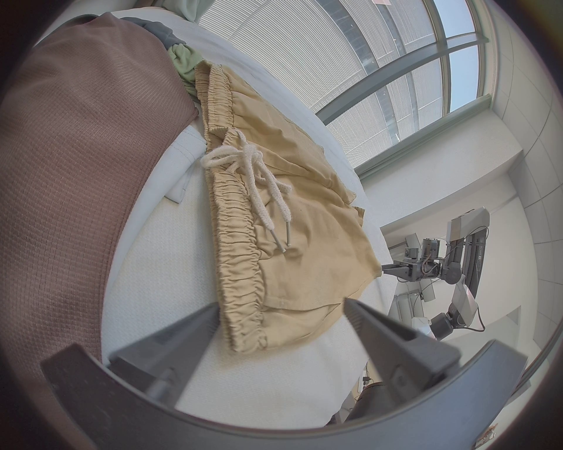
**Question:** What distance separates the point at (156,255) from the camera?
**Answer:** 8 cm

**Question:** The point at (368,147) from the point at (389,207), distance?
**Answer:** 83 cm

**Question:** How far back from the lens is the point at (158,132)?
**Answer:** 8 cm

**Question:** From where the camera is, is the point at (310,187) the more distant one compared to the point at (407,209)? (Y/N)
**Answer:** N

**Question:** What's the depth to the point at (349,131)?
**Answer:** 141 cm

